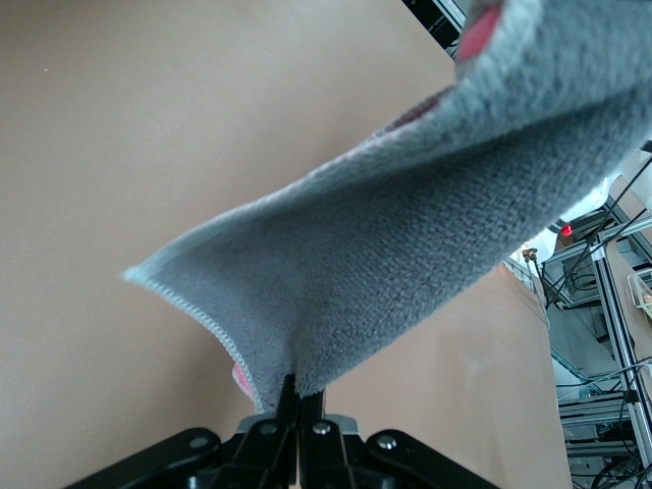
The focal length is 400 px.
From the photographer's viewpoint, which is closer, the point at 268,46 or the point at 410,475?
the point at 410,475

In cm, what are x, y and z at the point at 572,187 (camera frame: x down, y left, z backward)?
(-2.0, -7.8, -12.6)

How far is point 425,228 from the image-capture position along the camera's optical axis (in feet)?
0.462

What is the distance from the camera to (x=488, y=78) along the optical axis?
10.1cm

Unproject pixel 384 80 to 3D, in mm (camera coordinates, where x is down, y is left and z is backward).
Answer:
(-390, -129, -913)

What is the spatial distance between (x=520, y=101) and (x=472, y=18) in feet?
0.096

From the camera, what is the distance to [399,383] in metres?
0.597

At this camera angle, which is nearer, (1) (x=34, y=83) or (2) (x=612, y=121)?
(2) (x=612, y=121)

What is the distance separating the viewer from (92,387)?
1.156 feet

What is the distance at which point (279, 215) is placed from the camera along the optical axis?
142 mm

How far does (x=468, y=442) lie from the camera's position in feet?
2.109

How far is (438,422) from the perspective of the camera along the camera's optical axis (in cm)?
61.6

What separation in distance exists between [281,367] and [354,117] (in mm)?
663

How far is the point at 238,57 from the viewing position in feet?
2.042

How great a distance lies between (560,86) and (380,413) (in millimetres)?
522

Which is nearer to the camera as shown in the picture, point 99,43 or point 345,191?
point 345,191

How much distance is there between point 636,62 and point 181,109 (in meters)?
0.516
